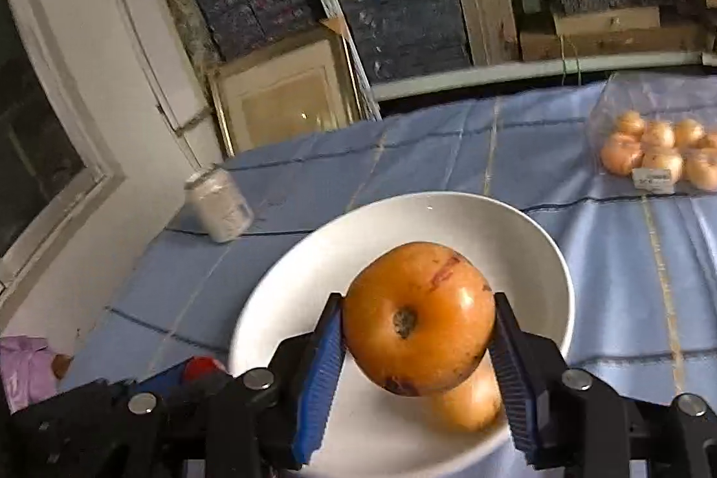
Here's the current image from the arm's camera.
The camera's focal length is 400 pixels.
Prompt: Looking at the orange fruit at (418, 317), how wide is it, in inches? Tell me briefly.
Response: The width of the orange fruit at (418, 317) is 2 inches.

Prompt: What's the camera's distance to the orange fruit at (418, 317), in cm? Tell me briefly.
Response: Along the camera's viewing axis, the orange fruit at (418, 317) is 11 centimeters out.

